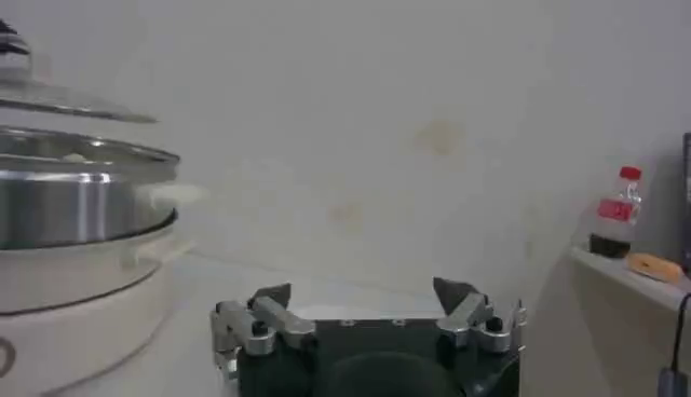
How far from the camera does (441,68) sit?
65.2 cm

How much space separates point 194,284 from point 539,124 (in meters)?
0.690

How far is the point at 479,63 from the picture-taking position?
648 mm

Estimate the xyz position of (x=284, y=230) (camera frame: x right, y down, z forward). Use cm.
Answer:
(-12.8, 5.4, 71.1)

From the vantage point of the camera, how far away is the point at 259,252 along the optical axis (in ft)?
2.360

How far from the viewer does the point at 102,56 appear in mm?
687

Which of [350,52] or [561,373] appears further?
[561,373]

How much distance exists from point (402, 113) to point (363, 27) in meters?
0.173

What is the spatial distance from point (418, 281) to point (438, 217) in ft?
0.451

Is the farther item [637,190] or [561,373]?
[561,373]

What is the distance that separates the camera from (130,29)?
677 millimetres

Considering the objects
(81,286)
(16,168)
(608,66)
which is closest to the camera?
(16,168)

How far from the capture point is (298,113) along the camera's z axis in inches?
26.61

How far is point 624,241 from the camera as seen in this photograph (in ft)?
2.059

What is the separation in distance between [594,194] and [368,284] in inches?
18.90

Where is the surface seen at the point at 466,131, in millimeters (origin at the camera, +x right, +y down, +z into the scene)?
(227, -138, 670)

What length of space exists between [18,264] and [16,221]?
37 mm

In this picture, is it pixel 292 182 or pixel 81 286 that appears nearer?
pixel 81 286

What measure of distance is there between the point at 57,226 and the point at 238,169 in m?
0.417

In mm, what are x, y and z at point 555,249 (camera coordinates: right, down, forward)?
(420, 93, 706)

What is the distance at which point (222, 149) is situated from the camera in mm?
695

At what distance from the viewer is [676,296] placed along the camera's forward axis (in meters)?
0.467

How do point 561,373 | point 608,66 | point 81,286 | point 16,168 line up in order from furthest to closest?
point 561,373
point 608,66
point 81,286
point 16,168
